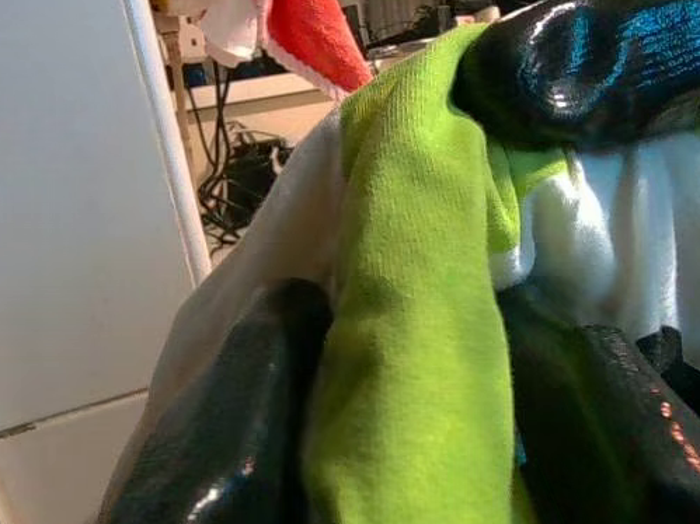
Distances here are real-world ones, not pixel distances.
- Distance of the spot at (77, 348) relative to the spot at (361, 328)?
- 11.2 inches
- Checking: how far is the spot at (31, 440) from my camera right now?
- 12.1 inches
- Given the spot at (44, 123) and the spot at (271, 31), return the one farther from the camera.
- The spot at (271, 31)
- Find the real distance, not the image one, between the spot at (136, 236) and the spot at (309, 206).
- 9.0 inches
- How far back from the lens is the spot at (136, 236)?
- 12.0 inches
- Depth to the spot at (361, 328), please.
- 2.6 inches
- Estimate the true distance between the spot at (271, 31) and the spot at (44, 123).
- 8.6 inches
